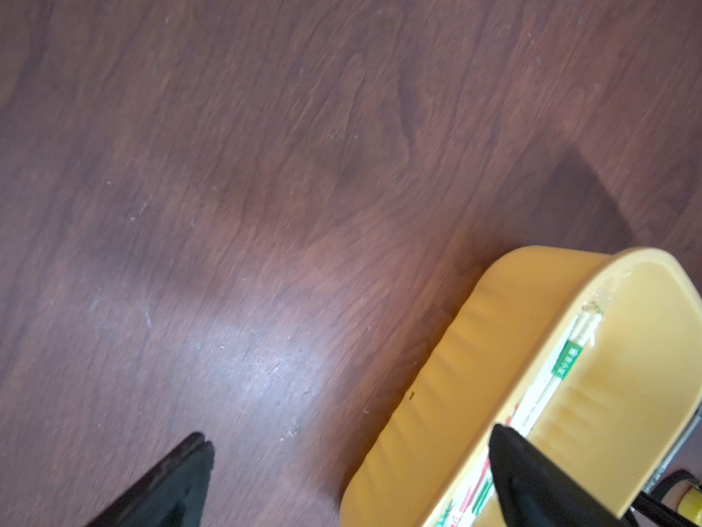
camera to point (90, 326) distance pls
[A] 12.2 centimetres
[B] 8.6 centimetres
[A] 12.2 centimetres
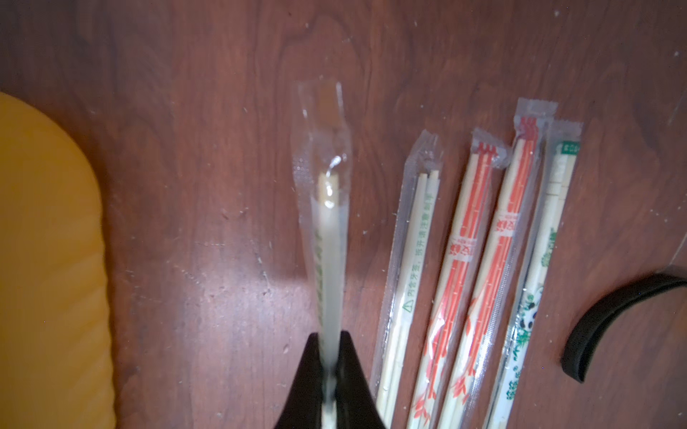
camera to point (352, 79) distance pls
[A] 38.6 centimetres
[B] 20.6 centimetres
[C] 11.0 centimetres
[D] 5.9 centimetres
[C] 11.0 centimetres
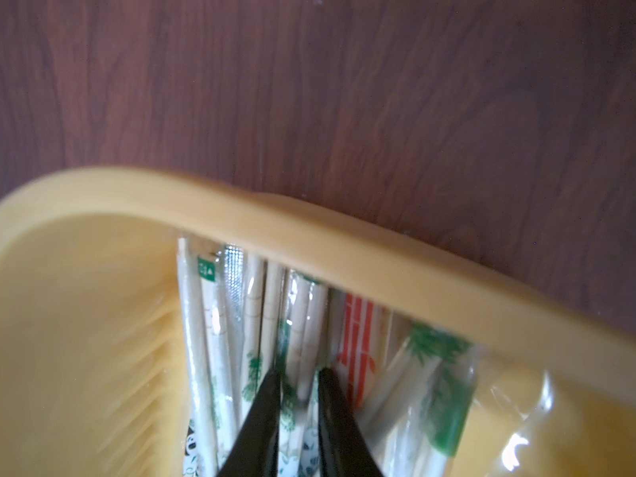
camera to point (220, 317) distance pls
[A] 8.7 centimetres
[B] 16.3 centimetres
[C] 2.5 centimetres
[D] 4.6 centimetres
[A] 8.7 centimetres
